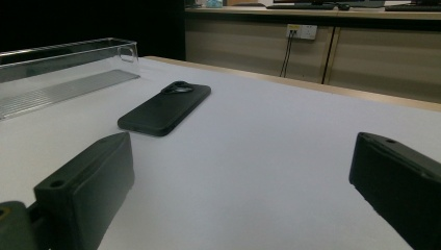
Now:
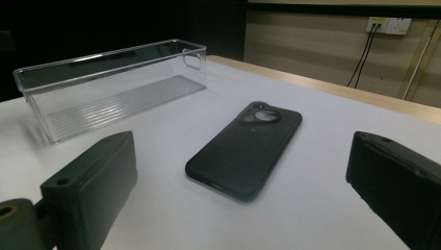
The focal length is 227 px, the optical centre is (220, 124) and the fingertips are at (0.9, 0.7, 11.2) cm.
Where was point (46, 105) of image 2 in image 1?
out of view
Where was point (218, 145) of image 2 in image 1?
[144, 107]
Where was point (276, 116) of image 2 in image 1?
[190, 88]
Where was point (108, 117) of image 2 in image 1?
[50, 99]
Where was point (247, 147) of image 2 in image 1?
[165, 107]
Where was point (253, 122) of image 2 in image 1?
[172, 93]
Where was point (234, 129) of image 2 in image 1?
[158, 98]
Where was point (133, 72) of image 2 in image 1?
[73, 68]
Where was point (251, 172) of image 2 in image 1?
[165, 119]
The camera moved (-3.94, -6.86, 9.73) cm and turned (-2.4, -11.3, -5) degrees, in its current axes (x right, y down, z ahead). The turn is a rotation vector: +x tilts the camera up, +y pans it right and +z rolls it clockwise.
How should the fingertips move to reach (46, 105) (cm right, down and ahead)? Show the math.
In image 1: out of view, so can't triangulate
Depth by eye ≈ 25.6 cm
Right of the camera ≈ -19.9 cm
Down from the camera ≈ -2.2 cm
From the fingertips = (right, down, depth) − fingertips = (-19.9, -2.2, 25.6) − (0.9, 0.7, 11.2) = (-20.8, -2.9, 14.4) cm
Between the fingers? no
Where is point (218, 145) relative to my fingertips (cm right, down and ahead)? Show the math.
In image 1: (144, 107)
Lens distortion: small
Corrected for the turn = (144, 107) rotated by (2.4, 11.3, 5) degrees = (193, 94)
Shift in y = 94 − 145 = -51 px
Pixels from centre = 94 − 124 = -30 px
Depth = (focal length × move down − pixels from centre × move ahead) ÷ shift = (227 × (-6.86) − (-30) × 9.73) ÷ (-51) = (-1557.22 − (-291.9)) ÷ (-51) = -1265.32 ÷ (-51) = 24.8 cm
Right of the camera = (x − centre x) × depth ÷ focal length = (218 − 220) × 24.8 ÷ 227 = -0.2 cm
Down from the camera = (y − centre y) × depth ÷ focal length = (145 − 124) × 24.8 ÷ 227 = 2.3 cm
From the fingertips = (right, down, depth) − fingertips = (-0.2, 2.3, 24.8) − (0.9, 0.7, 11.2) = (-1.1, 1.6, 13.6) cm
Between the fingers? no
